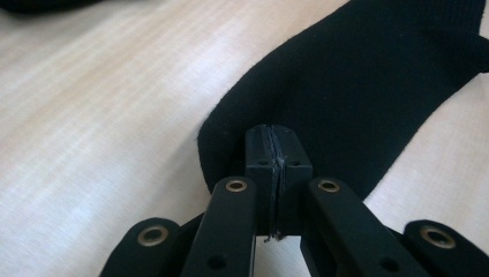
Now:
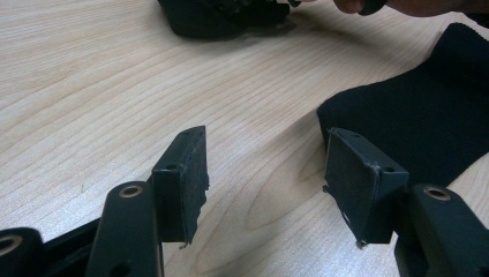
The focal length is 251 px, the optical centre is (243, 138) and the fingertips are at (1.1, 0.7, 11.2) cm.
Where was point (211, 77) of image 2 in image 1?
[75, 70]
